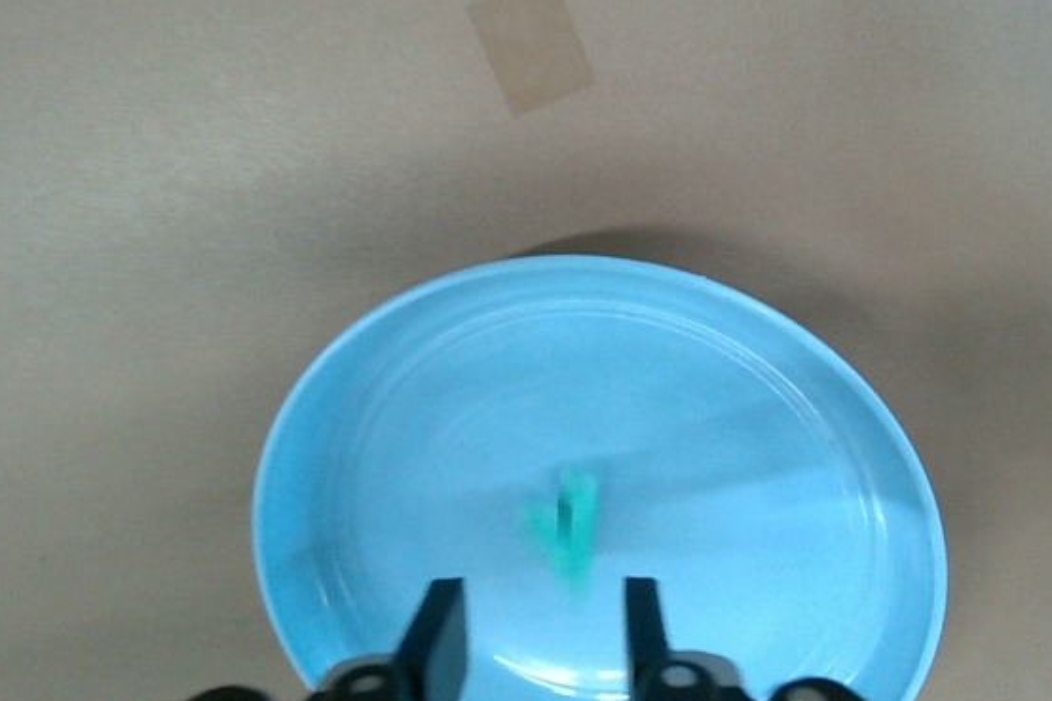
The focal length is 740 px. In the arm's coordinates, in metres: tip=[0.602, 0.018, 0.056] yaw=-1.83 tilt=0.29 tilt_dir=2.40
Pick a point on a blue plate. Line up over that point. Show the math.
Blue plate: pixel (604, 504)
Where the gripper would land: (582, 485)
Offset right in the picture ≈ 0.007 m
Offset up in the picture ≈ -0.006 m
Picture right, in the arm's axes = (cos(yaw), sin(yaw)) = (cos(-1.83), sin(-1.83)) = (-0.256, -0.967)
Picture up, in the arm's axes = (-sin(yaw), cos(yaw)) = (0.967, -0.256)
Move = offset right · picture right + offset up · picture up = 0.007 · (-0.256, -0.967) + (-0.006) · (0.967, -0.256) = (-0.008, -0.005) m
Target = tip + move = (0.602, 0.018) + (-0.008, -0.005) = (0.594, 0.013) m
Length of the move = √((-0.008)² + (-0.005)²) = 0.009 m
Lined up to begin with (within 0.02 m)? 0.009 < 0.02, so yes
